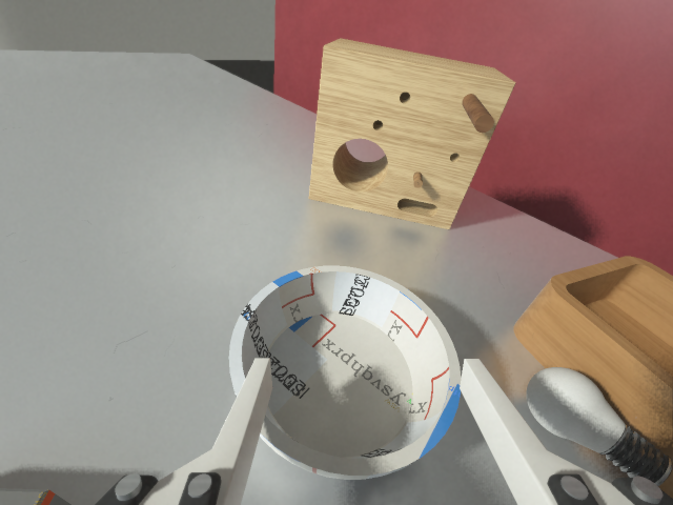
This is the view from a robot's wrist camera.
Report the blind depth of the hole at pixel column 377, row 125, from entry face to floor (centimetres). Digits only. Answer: 1.5
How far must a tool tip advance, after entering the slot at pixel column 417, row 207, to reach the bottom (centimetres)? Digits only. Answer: 1.7
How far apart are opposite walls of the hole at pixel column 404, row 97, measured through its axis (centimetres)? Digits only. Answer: 0.7
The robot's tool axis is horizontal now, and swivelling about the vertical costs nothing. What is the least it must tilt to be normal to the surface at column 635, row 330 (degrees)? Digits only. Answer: 90
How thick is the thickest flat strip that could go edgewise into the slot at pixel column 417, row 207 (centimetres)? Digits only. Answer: 1.2
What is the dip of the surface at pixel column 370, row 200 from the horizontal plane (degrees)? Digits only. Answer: 90
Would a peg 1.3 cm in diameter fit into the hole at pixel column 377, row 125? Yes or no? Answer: No
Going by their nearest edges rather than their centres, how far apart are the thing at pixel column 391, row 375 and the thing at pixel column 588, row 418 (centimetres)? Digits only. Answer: 4.3
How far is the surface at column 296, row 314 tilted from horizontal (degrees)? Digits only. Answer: 62
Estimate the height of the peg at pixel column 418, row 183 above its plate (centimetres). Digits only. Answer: 1.5
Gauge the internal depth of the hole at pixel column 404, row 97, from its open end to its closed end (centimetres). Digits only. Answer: 1.2
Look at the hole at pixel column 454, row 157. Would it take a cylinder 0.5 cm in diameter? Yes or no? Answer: Yes
